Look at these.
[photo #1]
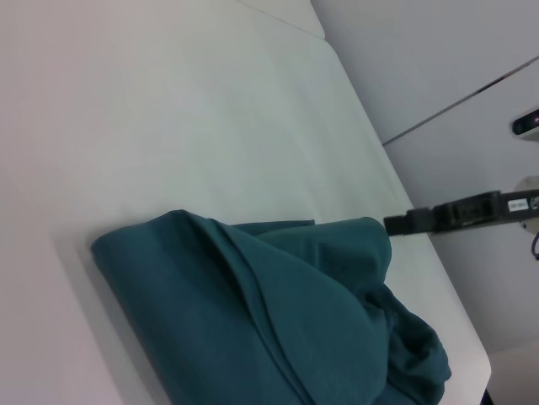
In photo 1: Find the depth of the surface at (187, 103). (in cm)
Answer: 44.5 cm.
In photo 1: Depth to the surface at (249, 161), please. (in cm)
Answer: 48.4 cm.
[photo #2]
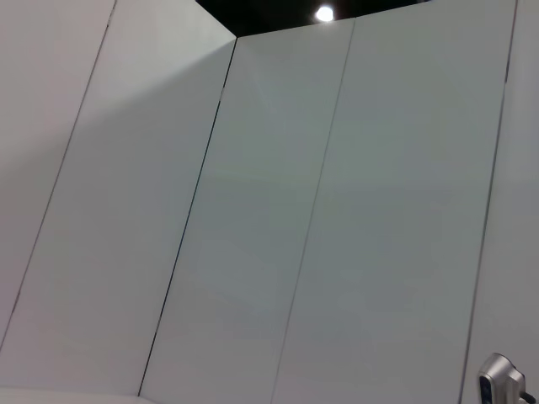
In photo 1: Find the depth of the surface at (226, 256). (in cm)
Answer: 32.1 cm.
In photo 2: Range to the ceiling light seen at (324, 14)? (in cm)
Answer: 372.5 cm.
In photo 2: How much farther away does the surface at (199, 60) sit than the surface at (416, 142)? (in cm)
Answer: 33.5 cm.
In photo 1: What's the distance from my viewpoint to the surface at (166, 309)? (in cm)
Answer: 29.8 cm.
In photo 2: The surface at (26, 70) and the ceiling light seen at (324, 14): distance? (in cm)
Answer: 301.1 cm.
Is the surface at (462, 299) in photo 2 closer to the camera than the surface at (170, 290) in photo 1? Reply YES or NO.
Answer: NO.
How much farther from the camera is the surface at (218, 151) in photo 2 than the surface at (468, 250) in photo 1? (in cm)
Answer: 60.1 cm.
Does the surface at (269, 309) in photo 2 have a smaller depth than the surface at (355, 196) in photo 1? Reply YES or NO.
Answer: NO.
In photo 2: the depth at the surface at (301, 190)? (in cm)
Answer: 123.2 cm.
